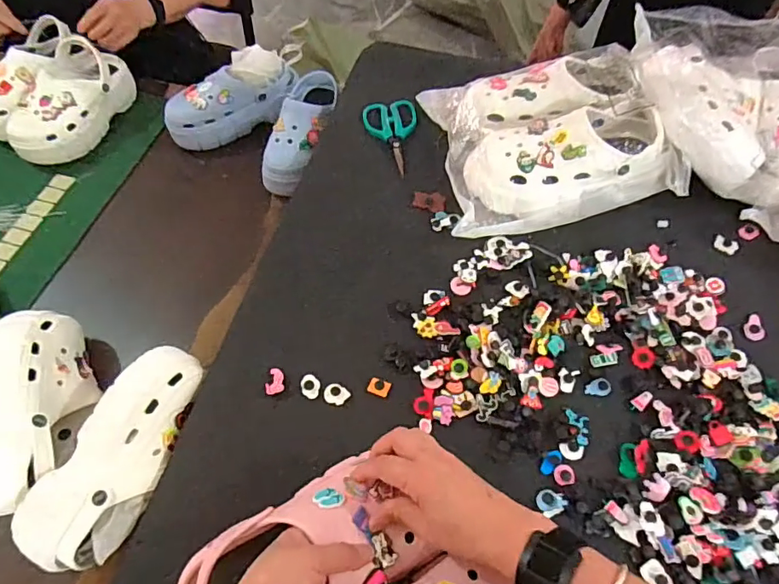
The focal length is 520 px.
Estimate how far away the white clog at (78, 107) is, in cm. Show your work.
Edge pixels: (107, 53), (31, 163)
True span across the view ≈ 24.4 cm
Apparent span = √((107 − 31)² + (163 − 53)²) = 134 px
Distance = focal length × true span ÷ apparent span = 520 × 24.4 ÷ 134 = 94.7 cm
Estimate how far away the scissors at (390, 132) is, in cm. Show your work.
Edge pixels: (402, 99), (402, 177)
True span across the view ≈ 12.2 cm
Apparent span = 177 − 99 = 78 px
Distance = focal length × true span ÷ apparent span = 520 × 12.2 ÷ 78 = 81.3 cm
